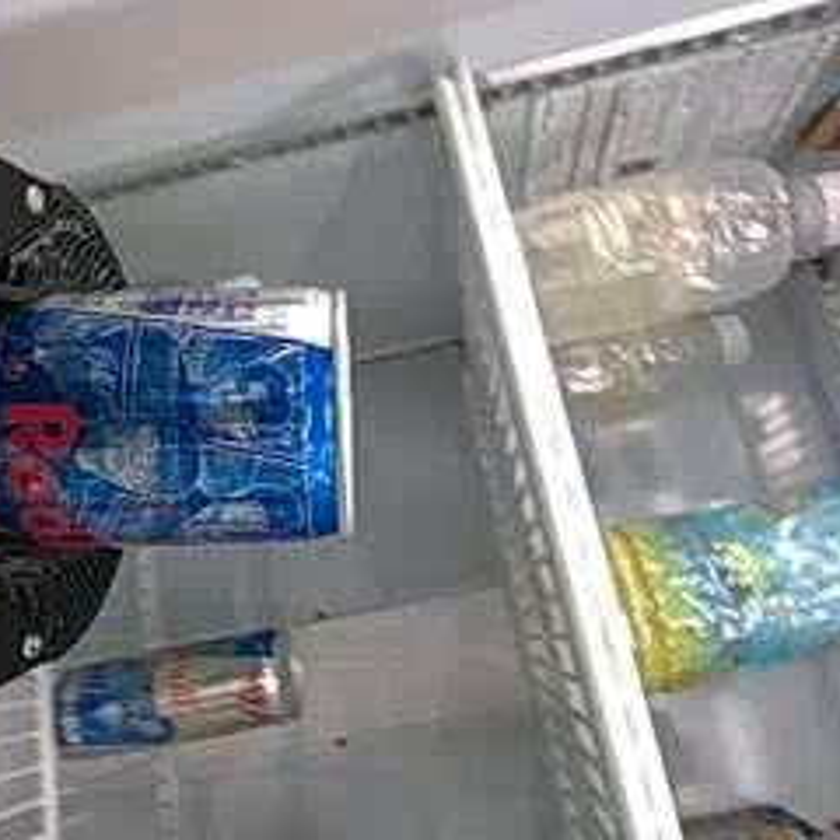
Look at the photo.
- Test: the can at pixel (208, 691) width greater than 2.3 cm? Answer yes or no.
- Yes
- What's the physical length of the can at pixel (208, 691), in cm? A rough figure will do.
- Roughly 13 cm
